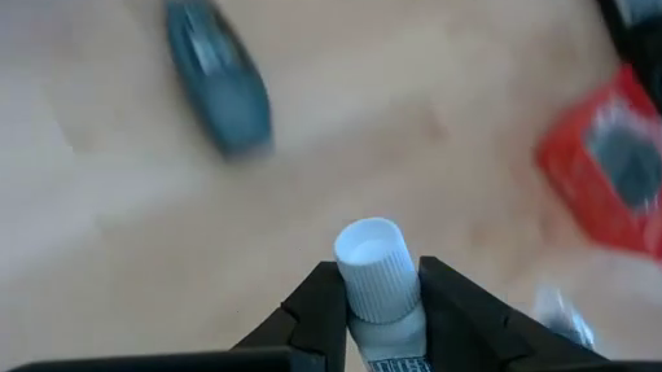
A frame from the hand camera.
how far away is point 158,131 from the white tube at 382,307
1: 44 cm
2: 22 cm
3: 11 cm
4: 89 cm
2

Out of the white tube at 382,307 and point 158,131, which is closer in?
1: point 158,131
2: the white tube at 382,307
2

Determine whether point 166,23 is positioned farther from the camera than point 610,157.
1: No
2: Yes
1

Compute the depth difference, point 498,259 minus point 340,175.
1: 14 cm
2: 3 cm
3: 8 cm
4: 5 cm
4

